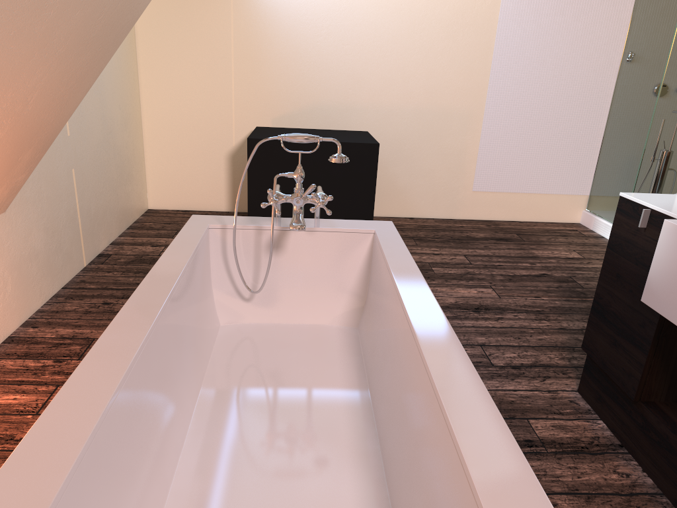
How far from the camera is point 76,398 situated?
1043 mm

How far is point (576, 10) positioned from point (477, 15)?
31.5 inches

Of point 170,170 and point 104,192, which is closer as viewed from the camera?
point 104,192

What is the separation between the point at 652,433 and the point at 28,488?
1.87m

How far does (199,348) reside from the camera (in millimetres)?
1897

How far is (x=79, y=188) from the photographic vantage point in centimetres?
349

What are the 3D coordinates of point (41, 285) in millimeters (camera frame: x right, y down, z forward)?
(-1529, 41, 3015)

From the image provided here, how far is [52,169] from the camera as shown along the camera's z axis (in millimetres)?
3114

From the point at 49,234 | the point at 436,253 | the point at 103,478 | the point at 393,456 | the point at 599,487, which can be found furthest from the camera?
the point at 436,253

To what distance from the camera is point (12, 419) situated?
6.88 feet

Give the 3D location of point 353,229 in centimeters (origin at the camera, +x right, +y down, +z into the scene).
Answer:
(6, -18, 223)

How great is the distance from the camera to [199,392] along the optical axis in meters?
1.77

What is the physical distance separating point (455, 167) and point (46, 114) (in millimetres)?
3620

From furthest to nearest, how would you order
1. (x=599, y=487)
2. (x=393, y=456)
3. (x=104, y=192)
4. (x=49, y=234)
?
(x=104, y=192)
(x=49, y=234)
(x=599, y=487)
(x=393, y=456)

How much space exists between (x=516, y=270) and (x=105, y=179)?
2844 mm

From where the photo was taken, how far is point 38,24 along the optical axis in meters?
1.61

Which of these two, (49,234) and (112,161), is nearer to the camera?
(49,234)

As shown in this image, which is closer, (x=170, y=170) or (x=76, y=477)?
(x=76, y=477)

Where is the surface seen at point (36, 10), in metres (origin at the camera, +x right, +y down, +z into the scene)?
(-0.80, -0.70, 1.54)

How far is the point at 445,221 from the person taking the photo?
518 cm

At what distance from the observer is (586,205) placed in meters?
5.30

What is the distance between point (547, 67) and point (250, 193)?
2743 mm

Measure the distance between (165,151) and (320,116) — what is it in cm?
133
